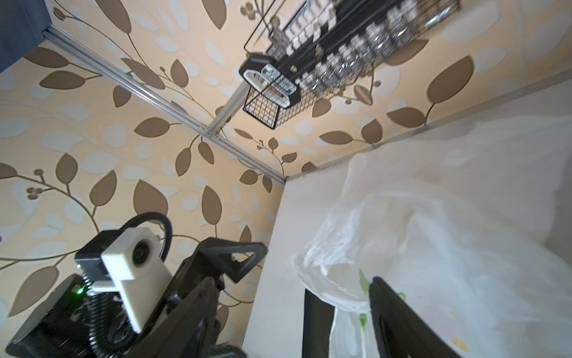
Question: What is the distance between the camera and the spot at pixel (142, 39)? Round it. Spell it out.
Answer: fifty-eight centimetres

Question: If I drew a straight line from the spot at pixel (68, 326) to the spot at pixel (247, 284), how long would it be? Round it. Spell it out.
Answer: seventy-three centimetres

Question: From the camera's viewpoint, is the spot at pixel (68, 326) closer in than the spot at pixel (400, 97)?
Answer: yes

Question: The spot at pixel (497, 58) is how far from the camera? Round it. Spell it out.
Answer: forty centimetres

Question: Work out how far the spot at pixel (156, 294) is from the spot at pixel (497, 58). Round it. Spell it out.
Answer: sixty-seven centimetres

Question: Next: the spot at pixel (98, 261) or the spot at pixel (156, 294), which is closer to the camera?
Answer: the spot at pixel (98, 261)

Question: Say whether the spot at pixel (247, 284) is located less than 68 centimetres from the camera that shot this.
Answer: no

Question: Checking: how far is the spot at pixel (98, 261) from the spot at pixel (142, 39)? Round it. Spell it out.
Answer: sixty-six centimetres

